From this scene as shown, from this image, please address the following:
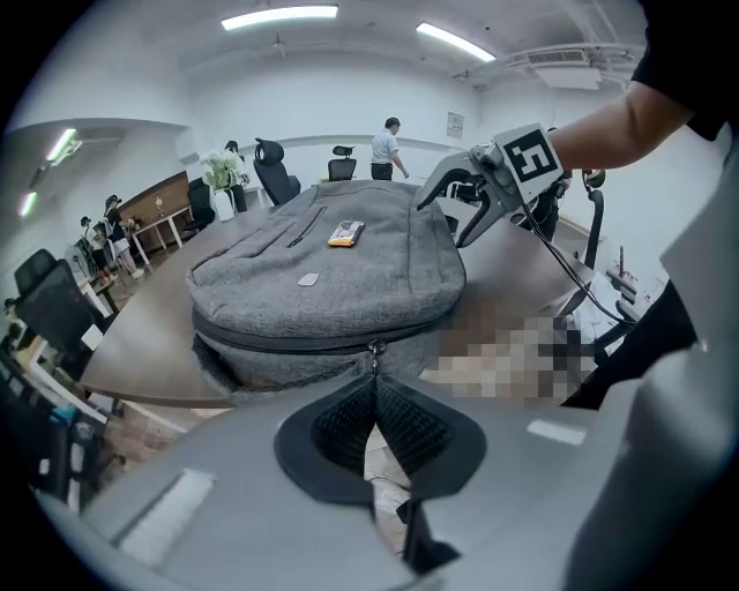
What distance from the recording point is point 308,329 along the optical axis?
0.430 ft

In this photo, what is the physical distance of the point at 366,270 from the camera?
0.639 feet

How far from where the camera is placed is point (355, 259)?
218mm

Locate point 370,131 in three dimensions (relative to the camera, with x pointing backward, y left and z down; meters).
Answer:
(-2.399, 0.041, -2.783)

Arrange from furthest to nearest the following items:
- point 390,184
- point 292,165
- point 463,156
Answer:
point 292,165 > point 390,184 > point 463,156

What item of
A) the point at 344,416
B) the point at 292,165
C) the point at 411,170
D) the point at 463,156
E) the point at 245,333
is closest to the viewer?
the point at 344,416

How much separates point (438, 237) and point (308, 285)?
198 mm

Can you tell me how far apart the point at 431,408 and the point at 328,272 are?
0.161m

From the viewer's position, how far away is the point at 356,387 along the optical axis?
0.088m

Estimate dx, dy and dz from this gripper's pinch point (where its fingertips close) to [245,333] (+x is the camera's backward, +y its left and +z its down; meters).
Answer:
(-0.016, 0.115, -0.018)

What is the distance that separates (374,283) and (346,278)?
0.030m

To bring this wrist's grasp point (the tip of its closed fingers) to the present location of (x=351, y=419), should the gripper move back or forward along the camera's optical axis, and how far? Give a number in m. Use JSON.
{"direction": "back", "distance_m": 0.032}

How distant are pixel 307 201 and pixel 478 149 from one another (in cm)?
34.0

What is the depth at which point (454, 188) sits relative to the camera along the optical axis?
2789 millimetres

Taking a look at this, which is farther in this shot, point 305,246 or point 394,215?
point 394,215

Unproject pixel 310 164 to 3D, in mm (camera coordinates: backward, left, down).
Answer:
(-2525, 1073, -2182)

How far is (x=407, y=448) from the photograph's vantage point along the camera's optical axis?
2.92 inches

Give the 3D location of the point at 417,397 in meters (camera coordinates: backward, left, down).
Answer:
(-0.075, -0.022, 0.051)

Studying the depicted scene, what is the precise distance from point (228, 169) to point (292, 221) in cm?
54.2

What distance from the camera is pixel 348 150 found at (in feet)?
6.544

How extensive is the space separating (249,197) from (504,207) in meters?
3.475

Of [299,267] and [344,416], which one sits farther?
[299,267]

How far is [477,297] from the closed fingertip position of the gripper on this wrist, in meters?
0.174

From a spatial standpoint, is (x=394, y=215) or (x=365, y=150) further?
(x=365, y=150)

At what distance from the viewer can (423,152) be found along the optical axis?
2.811 meters

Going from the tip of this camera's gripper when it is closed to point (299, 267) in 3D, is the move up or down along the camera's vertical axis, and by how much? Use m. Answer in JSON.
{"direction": "up", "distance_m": 0.082}

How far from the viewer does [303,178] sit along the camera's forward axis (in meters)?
2.629
